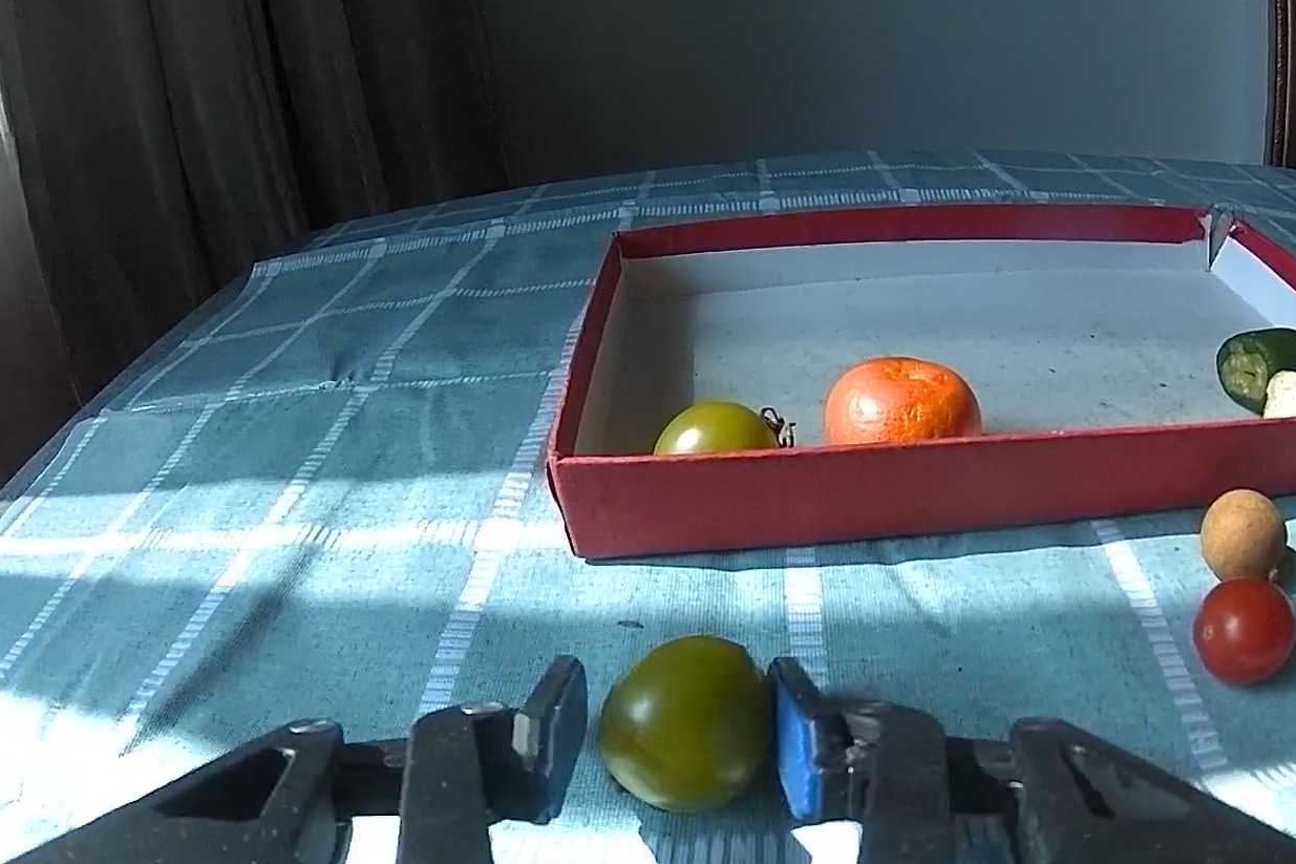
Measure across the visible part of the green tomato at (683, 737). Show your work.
Real size ≈ 3.2 cm
Edge pixels: (683, 637), (683, 813)
Apparent size = 813 - 637 = 176 px
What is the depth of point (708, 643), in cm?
13.9
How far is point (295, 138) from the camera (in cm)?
83.1
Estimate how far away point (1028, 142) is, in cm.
98.7
